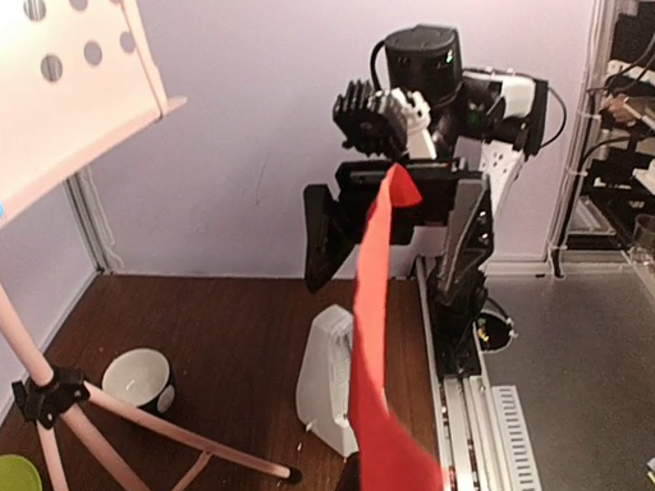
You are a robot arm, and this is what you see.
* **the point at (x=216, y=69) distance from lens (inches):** 27
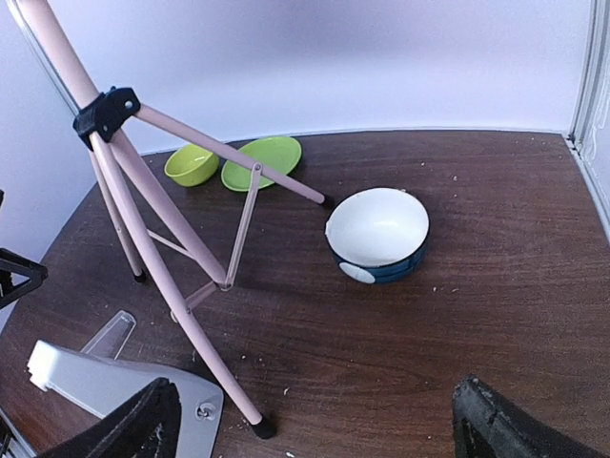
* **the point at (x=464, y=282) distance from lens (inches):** 13
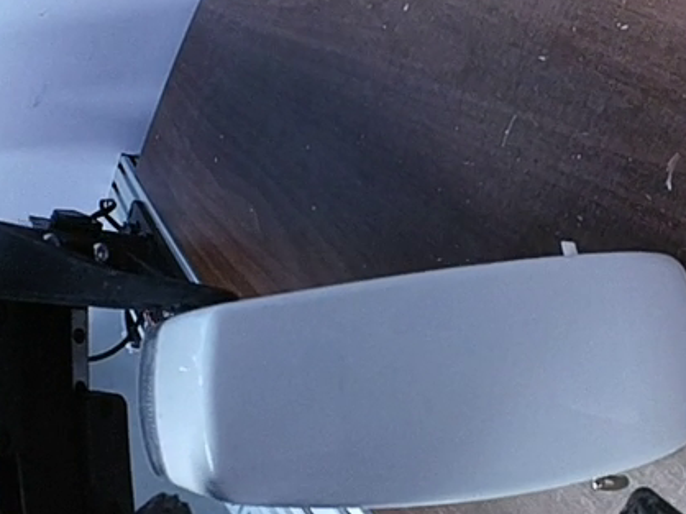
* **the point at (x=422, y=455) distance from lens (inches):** 4
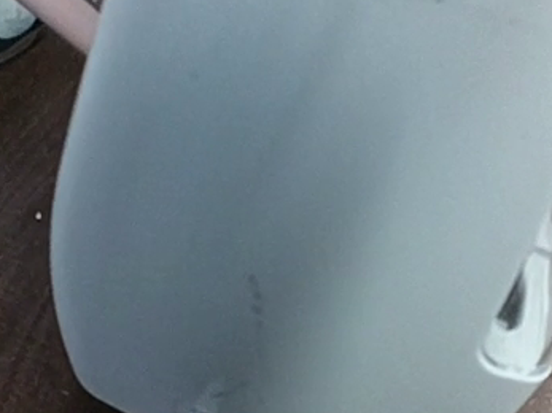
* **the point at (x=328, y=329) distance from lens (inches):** 3
